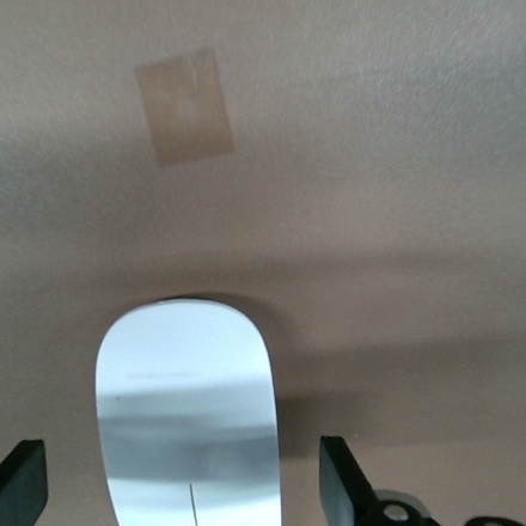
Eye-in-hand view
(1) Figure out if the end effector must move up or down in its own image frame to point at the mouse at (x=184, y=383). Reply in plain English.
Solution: The gripper, to aim squarely at the mouse, must move in the image up.
